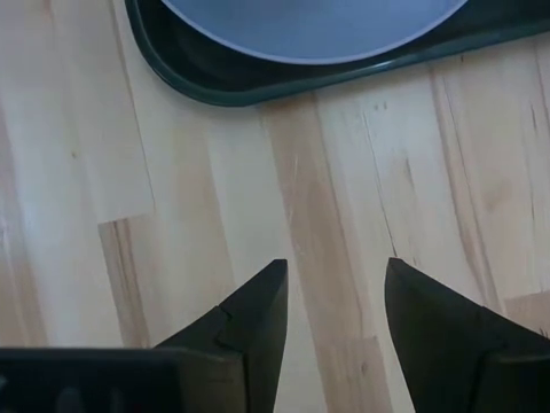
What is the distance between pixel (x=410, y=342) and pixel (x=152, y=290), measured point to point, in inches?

As the crow flies, pixel (x=410, y=342) to pixel (x=152, y=290) is 8.4 in.

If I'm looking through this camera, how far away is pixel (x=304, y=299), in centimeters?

Pixel (x=304, y=299) has a depth from the camera of 25.0 cm.

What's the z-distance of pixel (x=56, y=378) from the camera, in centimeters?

Seen from the camera, pixel (x=56, y=378) lies at a depth of 3.7 cm.

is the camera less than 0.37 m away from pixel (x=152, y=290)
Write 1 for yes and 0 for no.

1

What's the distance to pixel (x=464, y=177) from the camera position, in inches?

The distance from the camera to pixel (x=464, y=177) is 9.4 in.

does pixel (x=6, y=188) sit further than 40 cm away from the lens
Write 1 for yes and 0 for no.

0

